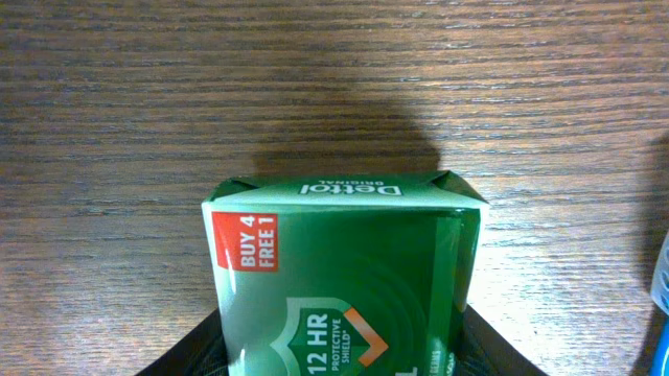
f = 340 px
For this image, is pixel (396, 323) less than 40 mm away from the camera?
No.
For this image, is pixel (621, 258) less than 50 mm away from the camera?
No.
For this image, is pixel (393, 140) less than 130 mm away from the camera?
Yes.
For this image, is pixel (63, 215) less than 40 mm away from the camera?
No.
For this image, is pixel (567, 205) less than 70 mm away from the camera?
No.
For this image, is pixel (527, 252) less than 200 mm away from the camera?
Yes.
